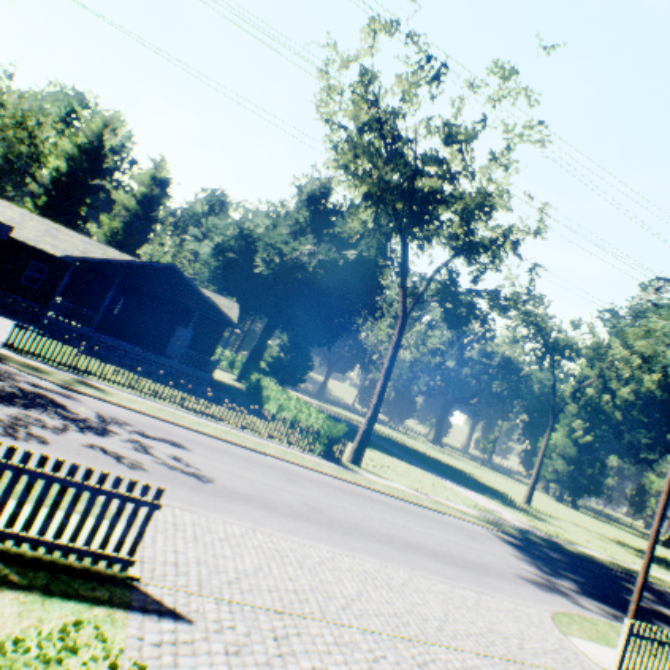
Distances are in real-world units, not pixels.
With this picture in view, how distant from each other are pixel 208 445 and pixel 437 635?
35.9 ft

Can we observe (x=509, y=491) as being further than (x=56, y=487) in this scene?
Yes

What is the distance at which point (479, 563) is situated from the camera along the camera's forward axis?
1658cm

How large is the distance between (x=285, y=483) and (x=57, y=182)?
6125cm

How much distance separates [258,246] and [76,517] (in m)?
44.6

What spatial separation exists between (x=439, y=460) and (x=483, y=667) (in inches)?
2014

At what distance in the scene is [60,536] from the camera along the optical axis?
24.7 feet

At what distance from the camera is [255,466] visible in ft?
59.5

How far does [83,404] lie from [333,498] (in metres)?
8.66

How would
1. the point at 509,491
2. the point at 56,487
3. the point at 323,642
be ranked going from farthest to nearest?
the point at 509,491 → the point at 56,487 → the point at 323,642

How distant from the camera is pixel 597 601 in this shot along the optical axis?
1786cm

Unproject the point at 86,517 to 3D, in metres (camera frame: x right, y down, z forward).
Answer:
(-3.35, 2.47, 7.61)

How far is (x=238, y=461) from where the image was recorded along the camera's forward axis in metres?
17.8

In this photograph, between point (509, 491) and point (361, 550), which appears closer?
point (361, 550)

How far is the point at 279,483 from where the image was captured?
55.6ft

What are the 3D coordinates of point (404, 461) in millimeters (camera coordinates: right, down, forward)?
(5749, 9911, 40473)

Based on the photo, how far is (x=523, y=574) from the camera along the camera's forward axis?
57.5 ft

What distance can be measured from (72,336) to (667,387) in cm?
7107

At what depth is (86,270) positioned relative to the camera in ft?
121

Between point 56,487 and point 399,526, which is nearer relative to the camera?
point 56,487

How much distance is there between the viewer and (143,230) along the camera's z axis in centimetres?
7294

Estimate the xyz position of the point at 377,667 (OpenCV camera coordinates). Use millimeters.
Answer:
(694, 4918, 7845)

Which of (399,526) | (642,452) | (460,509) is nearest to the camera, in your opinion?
(399,526)
